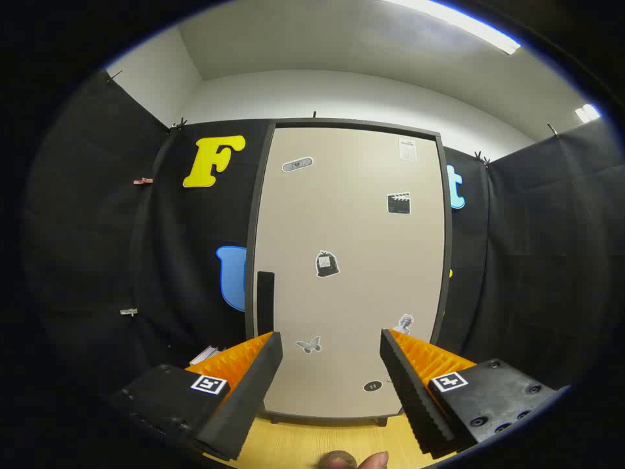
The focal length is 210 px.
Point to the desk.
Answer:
[314,443]

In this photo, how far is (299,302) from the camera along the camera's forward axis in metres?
0.371

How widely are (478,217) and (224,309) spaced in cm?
126.3

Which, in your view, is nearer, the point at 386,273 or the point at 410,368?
the point at 410,368

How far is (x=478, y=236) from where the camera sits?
31.27 inches

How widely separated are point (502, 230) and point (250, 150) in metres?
1.279

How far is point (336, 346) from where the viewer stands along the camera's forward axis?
0.359 metres

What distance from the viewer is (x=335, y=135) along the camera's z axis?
0.396 m

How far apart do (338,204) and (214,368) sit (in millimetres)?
345

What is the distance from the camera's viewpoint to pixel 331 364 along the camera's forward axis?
35.8cm

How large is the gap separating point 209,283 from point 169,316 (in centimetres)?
30.8

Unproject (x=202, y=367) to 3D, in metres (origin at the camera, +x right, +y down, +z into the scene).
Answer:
(-0.063, 0.082, 0.084)

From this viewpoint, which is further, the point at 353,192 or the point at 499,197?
the point at 499,197

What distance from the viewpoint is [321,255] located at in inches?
14.74

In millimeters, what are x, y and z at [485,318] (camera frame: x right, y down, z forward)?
(843, 470, 716)

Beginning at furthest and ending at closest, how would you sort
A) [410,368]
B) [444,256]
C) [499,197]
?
[499,197], [444,256], [410,368]

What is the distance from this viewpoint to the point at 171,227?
82.2 cm

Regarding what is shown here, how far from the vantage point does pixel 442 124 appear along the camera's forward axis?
1.058 metres
